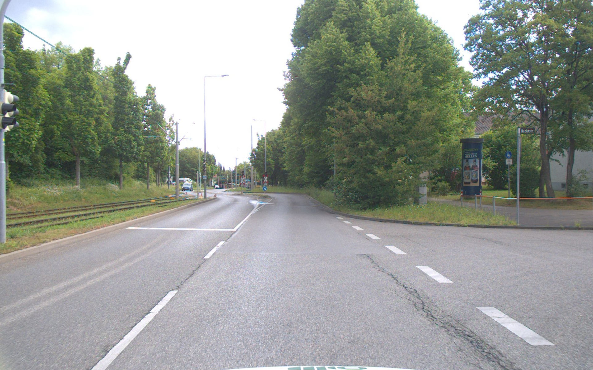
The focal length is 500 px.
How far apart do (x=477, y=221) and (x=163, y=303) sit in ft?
50.5

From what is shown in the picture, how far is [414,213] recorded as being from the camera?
22.0m

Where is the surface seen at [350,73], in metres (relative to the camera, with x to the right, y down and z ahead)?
(2.82, -5.99, 28.79)

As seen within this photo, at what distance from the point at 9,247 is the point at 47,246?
0.84 m

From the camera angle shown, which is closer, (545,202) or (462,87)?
(545,202)

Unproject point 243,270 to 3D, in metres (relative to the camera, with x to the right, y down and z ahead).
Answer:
(-1.02, 1.49, 8.83)

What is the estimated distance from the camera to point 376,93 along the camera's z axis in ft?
82.1

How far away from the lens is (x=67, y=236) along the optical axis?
12383 millimetres

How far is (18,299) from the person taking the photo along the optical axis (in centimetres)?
664

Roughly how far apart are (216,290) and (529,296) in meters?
4.39

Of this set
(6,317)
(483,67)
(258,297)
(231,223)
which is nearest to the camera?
(6,317)

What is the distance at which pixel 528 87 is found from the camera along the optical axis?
29.0 meters

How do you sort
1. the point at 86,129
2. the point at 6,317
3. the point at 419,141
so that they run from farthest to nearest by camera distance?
the point at 86,129 → the point at 419,141 → the point at 6,317

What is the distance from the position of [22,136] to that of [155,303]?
25.6 meters

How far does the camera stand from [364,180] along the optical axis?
25539mm

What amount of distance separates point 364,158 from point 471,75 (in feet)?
25.6

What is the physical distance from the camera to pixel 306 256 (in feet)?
34.6

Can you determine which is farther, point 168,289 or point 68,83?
point 68,83

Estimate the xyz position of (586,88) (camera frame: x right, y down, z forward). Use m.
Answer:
(15.24, -4.75, 26.63)

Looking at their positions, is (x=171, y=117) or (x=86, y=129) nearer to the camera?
(x=86, y=129)

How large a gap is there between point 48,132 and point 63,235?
32320 millimetres

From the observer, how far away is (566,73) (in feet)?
87.1

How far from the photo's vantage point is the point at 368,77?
25961 millimetres
